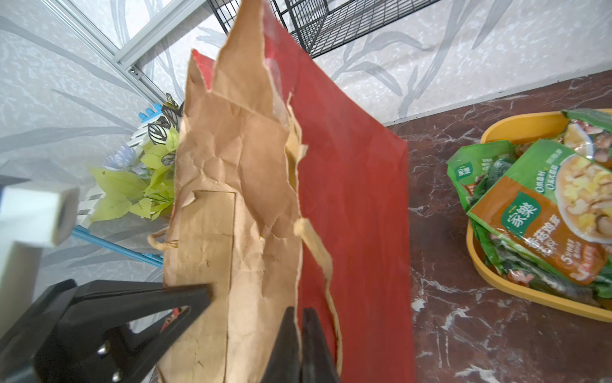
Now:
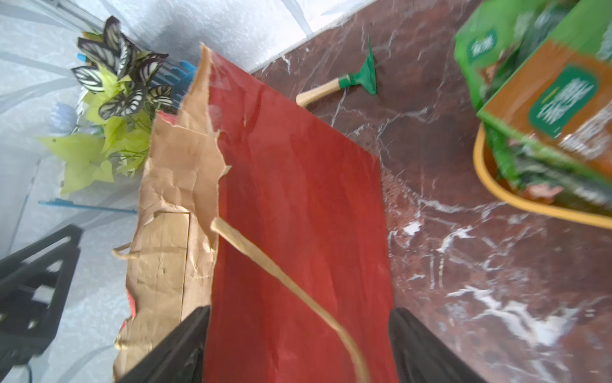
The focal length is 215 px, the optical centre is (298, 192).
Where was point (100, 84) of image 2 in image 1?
[164, 139]
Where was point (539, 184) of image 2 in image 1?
[517, 270]
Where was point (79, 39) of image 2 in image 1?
[163, 106]
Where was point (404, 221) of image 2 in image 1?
[410, 297]
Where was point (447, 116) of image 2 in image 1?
[439, 214]
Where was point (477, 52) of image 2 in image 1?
[461, 174]
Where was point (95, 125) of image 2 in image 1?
[144, 167]
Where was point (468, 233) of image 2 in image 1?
[466, 313]
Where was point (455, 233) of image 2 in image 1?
[456, 312]
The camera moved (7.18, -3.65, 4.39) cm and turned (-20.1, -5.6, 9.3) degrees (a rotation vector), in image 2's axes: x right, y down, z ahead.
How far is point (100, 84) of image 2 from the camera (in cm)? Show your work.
Match in image 1: (164, 139)
Lens distortion: small, but non-square pixels can throw off triangulation
Depth by eye: about 33.8 cm
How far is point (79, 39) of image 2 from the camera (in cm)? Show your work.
Match in image 1: (163, 106)
Lens distortion: small, but non-square pixels can throw off triangulation
Depth by eye: about 31.4 cm
